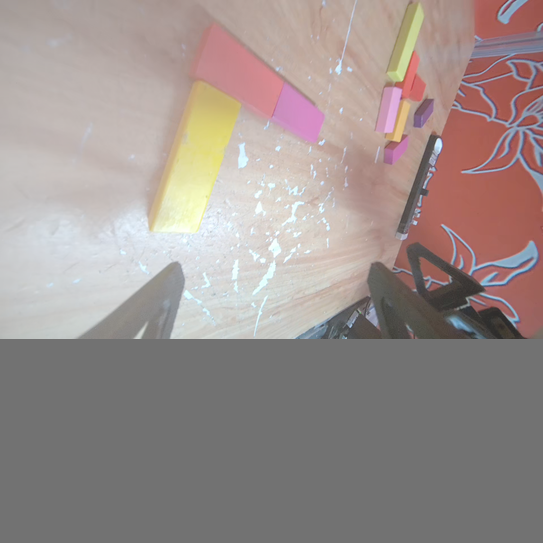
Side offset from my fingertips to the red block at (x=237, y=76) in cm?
2.3 left
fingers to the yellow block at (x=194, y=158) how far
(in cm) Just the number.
7.7
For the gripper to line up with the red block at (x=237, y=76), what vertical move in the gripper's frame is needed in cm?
8.0 up
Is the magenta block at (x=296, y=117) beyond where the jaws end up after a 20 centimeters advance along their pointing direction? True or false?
false
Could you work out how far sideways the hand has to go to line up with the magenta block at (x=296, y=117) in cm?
1.9 right
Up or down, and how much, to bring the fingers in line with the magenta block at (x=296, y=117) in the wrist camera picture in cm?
4.8 up
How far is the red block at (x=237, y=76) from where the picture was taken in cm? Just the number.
12.3
